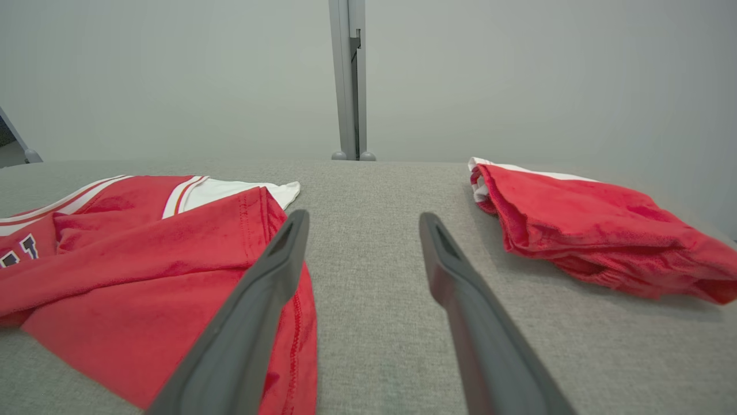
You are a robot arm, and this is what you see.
Query: Which lies at the greater depth: the point at column 352, row 396 or the point at column 316, row 304?
Result: The point at column 316, row 304
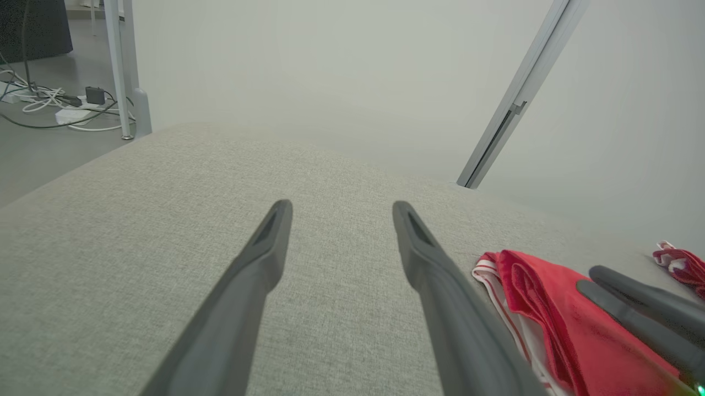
Query: Which lies at the greater depth: the point at column 620, row 356 or the point at column 71, row 113?
Result: The point at column 71, row 113
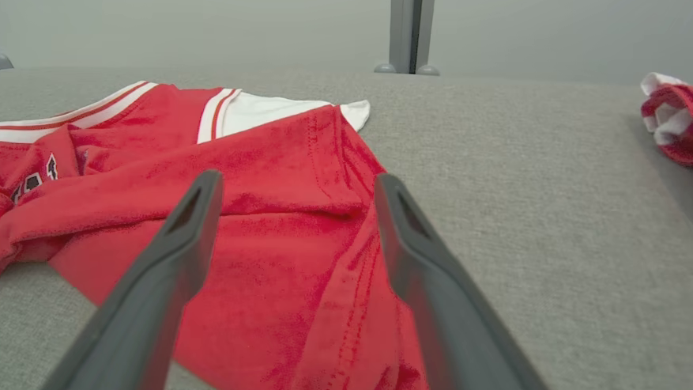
Query: Which lies at the greater depth: the point at column 328, row 112 or the point at column 246, row 303?
Result: The point at column 328, row 112
